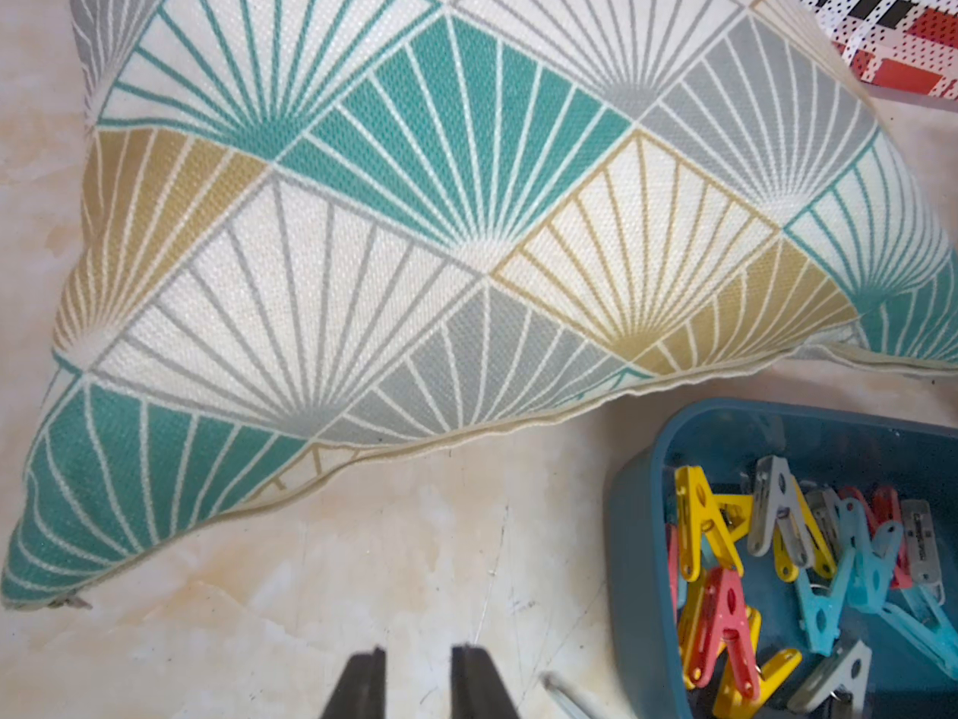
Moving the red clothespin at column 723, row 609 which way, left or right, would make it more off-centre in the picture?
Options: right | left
right

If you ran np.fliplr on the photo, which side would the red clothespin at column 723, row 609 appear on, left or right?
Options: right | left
left

